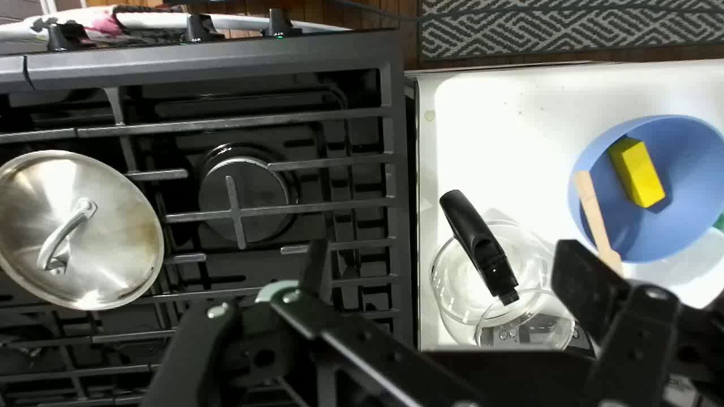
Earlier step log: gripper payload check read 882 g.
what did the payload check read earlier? 882 g
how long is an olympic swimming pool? 50 metres
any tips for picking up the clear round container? Grip it gently and keep it level, since it looks like it could be glass and there's a black-handled item over it.
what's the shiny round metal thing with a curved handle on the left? It's a metal pot lid, sitting over the stove grates.
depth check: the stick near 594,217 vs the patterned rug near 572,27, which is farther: The patterned rug
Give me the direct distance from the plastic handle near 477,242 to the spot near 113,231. 39.1 cm
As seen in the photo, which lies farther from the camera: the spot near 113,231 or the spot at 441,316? The spot at 441,316
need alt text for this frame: Top-down view of a black gas stove beside a white surface holding a blue bowl and clear containers, with dark gripper parts in the foreground.
